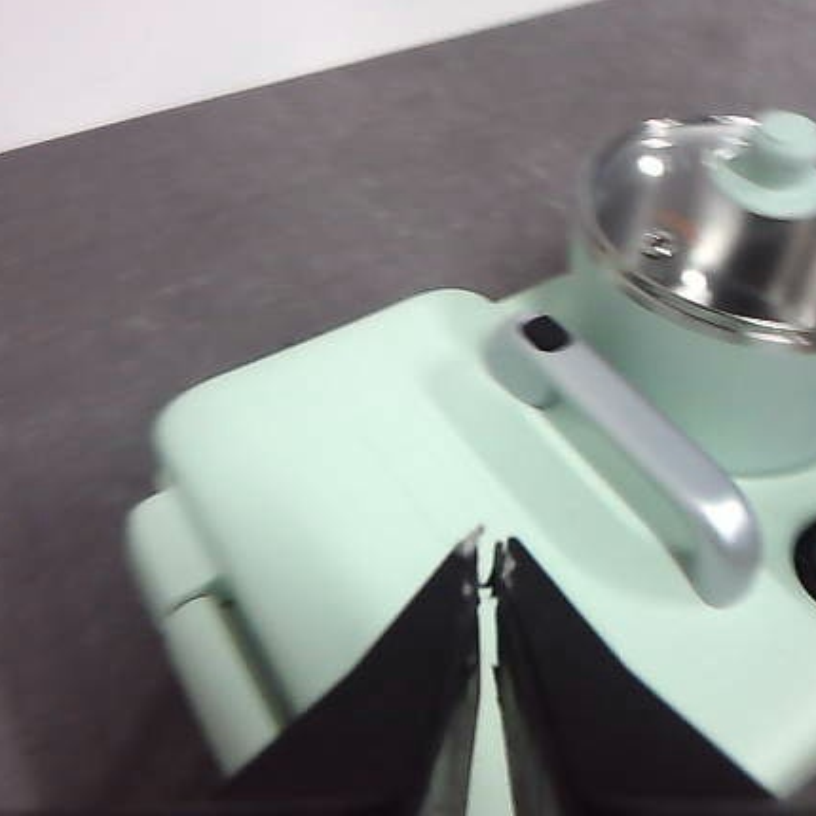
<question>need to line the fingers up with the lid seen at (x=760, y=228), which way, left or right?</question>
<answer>right</answer>
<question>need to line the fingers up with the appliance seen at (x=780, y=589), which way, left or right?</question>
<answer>right</answer>
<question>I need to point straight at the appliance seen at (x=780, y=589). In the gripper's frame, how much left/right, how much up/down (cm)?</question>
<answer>10.5 cm to the right, 11.6 cm down</answer>
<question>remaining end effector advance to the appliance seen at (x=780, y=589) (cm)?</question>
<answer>15.9 cm</answer>
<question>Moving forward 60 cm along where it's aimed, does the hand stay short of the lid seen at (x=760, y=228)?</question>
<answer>no</answer>
